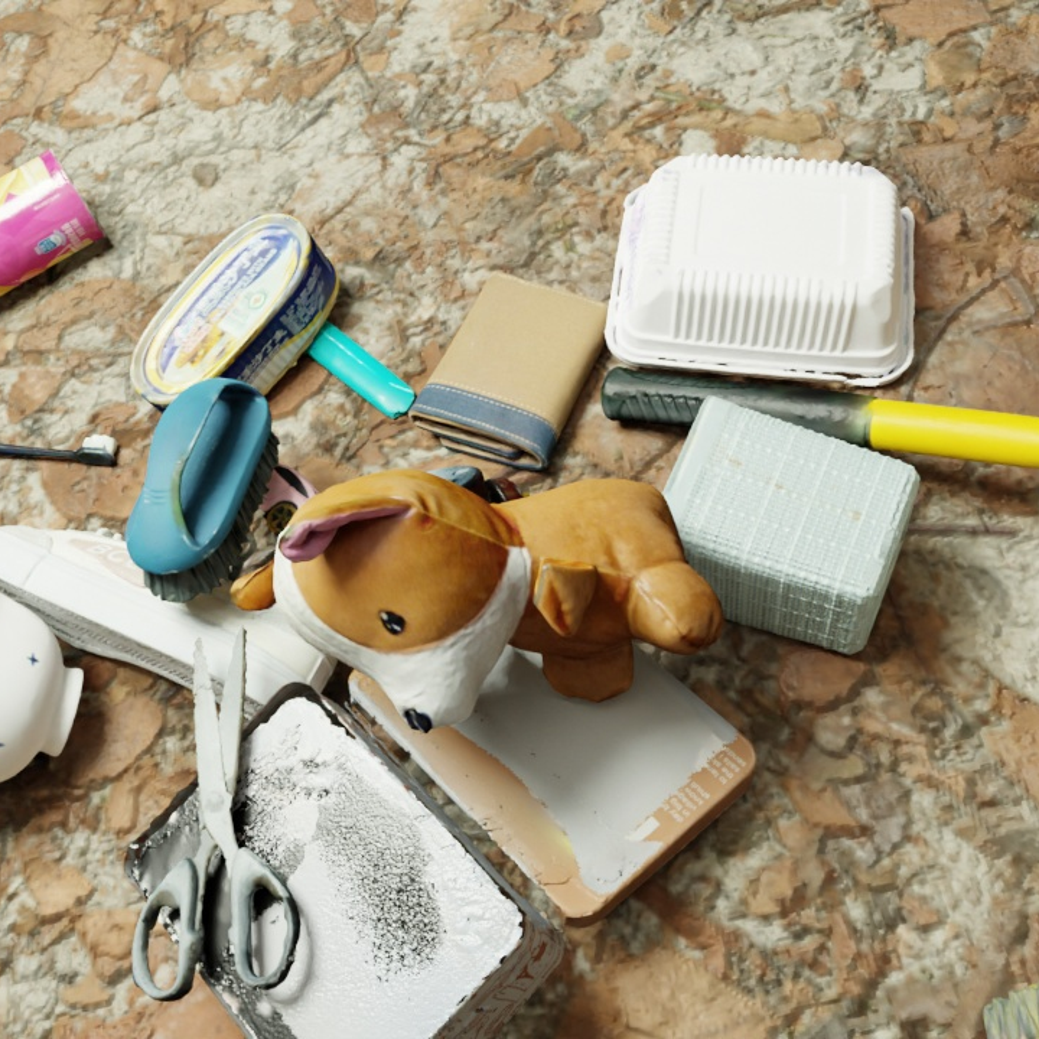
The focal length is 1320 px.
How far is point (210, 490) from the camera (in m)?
0.664
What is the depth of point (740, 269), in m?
0.732
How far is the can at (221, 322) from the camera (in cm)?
83.1
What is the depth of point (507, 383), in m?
0.776
